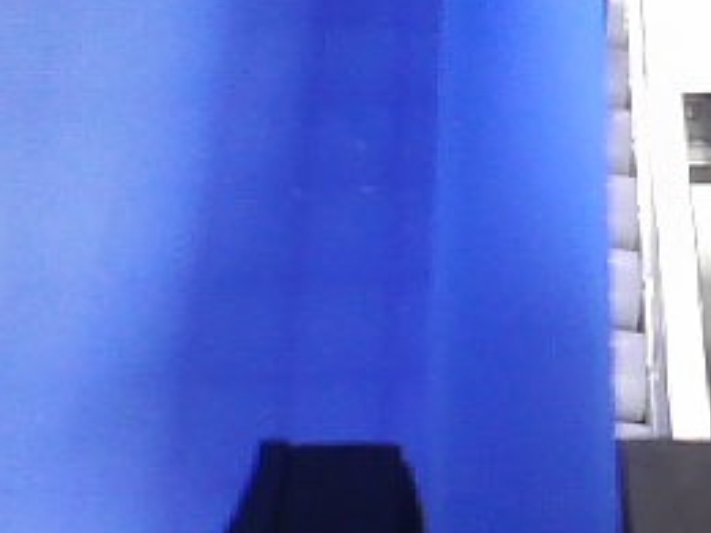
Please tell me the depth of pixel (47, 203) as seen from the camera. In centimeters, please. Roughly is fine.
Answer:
Close to 29 centimeters.
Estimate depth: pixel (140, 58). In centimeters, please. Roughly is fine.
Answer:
Maybe 31 centimeters.
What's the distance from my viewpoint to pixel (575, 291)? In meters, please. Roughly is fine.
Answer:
Looks like 0.11 meters.
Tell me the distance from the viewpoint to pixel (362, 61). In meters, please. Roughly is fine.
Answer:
Its depth is about 0.33 meters.
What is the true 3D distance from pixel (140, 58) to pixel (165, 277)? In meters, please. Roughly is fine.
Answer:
0.06 meters or so.
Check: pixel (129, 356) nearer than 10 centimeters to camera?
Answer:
No
